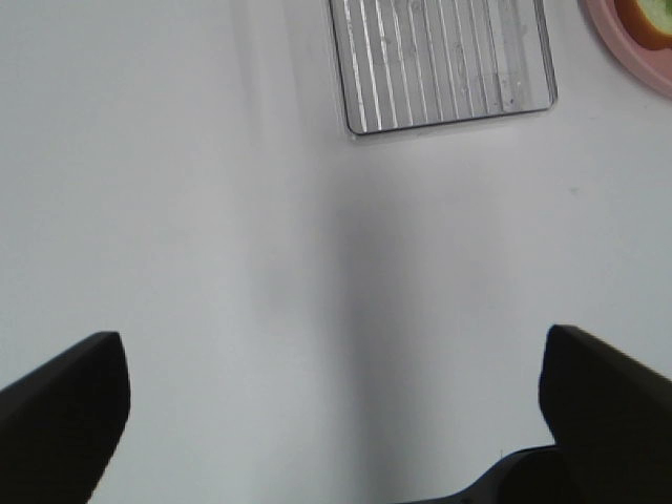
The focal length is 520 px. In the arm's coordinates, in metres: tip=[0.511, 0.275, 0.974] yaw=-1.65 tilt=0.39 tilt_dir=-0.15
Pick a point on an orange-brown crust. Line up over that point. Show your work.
Orange-brown crust: at (647, 36)
Where the gripper would land: (317, 281)
Gap right in the picture ≈ 0.222 m
Gap up in the picture ≈ 0.171 m
Picture right, in the arm's axes = (cos(yaw), sin(yaw)) = (cos(-1.65), sin(-1.65)) = (-0.079, -0.997)
Picture up, in the arm's axes = (-sin(yaw), cos(yaw)) = (0.997, -0.079)
Move = gap right · picture right + gap up · picture up = 0.222 · (-0.079, -0.997) + 0.171 · (0.997, -0.079) = (0.153, -0.235) m
Goal = tip + move = (0.511, 0.275) + (0.153, -0.235) = (0.664, 0.040) m
Distance to move = √(0.153² + (-0.235)²) = 0.280 m
Lined up before the move (within 0.02 m)? 0.280 ≥ 0.02, so no
